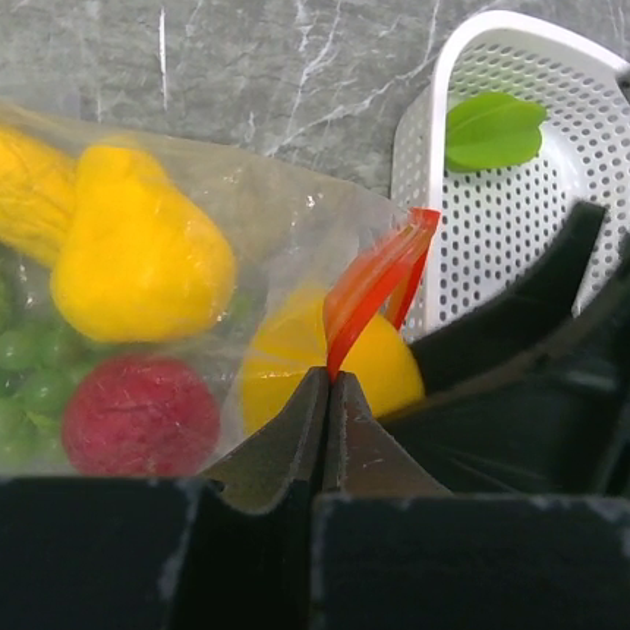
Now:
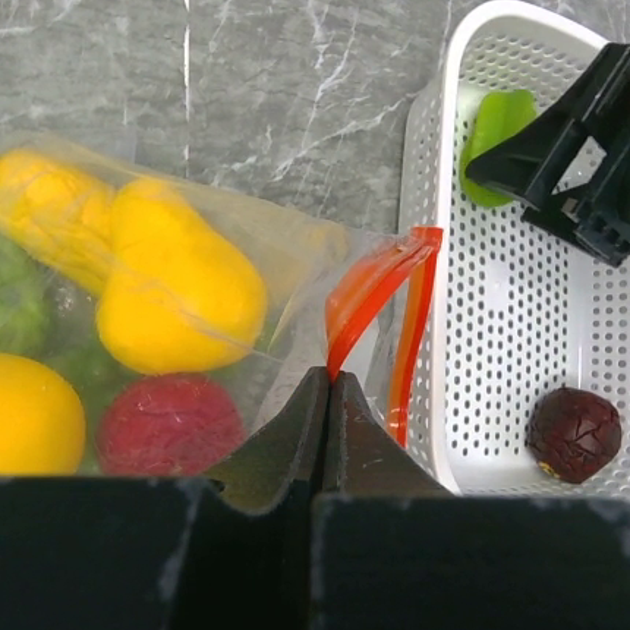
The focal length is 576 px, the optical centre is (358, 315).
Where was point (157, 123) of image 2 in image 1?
[133, 113]
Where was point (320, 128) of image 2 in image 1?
[305, 113]
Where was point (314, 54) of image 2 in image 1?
[297, 36]
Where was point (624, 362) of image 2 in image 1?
hidden
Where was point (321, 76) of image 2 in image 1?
[305, 59]
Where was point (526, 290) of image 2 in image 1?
hidden
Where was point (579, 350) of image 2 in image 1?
hidden
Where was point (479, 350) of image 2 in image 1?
hidden
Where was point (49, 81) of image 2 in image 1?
[16, 70]
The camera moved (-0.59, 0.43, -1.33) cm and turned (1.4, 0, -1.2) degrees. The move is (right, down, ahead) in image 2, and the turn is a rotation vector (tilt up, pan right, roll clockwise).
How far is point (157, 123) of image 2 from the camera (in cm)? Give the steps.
In image 1: (133, 113)
Lens distortion: small
With the camera's turn undone = (133, 113) rotated by (-1.4, 0, 1.2) degrees = (139, 124)
Shift in x = 139 − 157 = -18 px
Pixels from centre = 139 − 358 = -219 px
Depth = (focal length × move right − pixels from centre × move ahead) / shift = (576 × (-0.59) − (-219) × (-1.33)) / (-18) = (-339.84 − 291.27) / (-18) = -631.11 / (-18) = 35.1 cm
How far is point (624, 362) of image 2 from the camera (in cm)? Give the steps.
In image 1: hidden, so can't triangulate
Depth ≈ 47.4 cm
